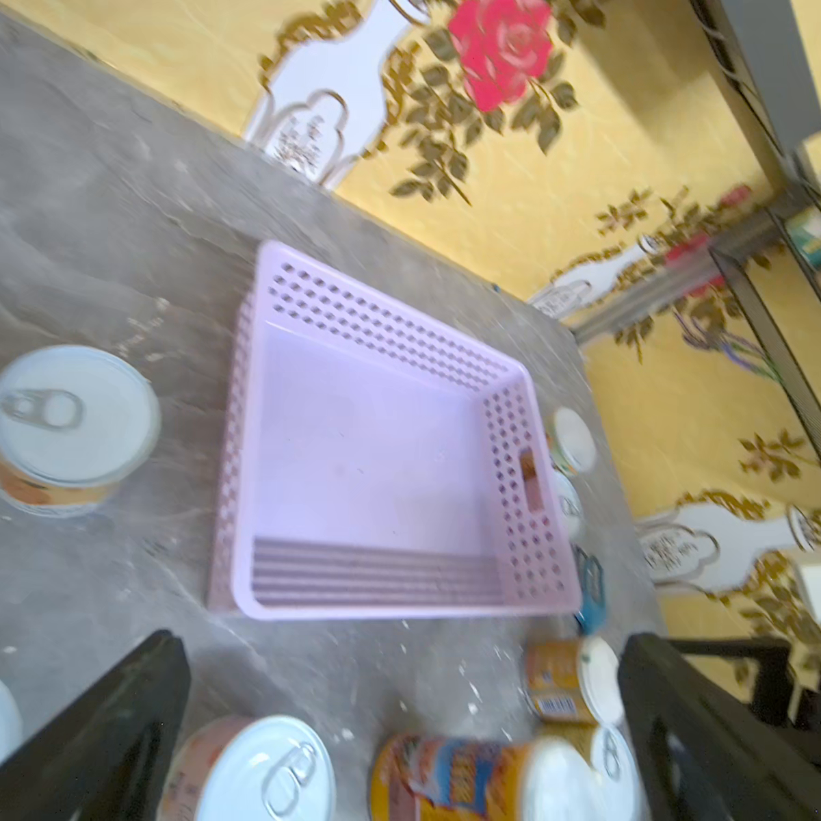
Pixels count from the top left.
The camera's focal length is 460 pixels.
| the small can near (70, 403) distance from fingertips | 9.2 in |
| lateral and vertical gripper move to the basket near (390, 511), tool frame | left 0.2 in, down 7.7 in |
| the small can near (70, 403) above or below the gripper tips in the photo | above |
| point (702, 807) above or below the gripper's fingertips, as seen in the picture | below |
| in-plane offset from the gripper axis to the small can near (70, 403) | left 6.8 in, down 1.0 in |
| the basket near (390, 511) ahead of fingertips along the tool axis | 11.0 in |
